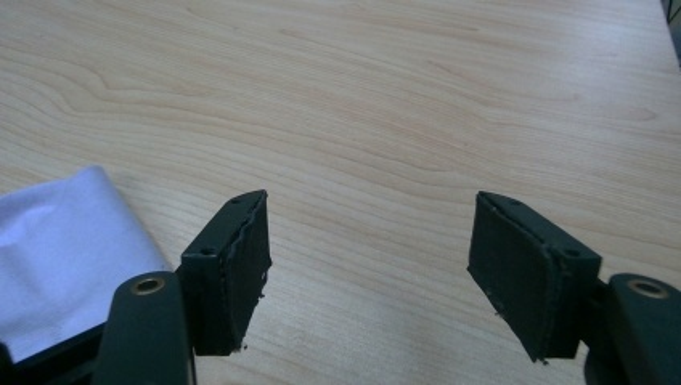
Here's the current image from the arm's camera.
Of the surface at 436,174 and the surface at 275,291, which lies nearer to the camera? the surface at 275,291
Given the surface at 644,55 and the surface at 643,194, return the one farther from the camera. the surface at 644,55
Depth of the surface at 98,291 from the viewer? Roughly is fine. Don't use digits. one hundred twenty-nine millimetres
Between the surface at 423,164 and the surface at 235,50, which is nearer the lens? the surface at 423,164
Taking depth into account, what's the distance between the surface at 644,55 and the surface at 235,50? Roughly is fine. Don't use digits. two hundred eighty-nine millimetres
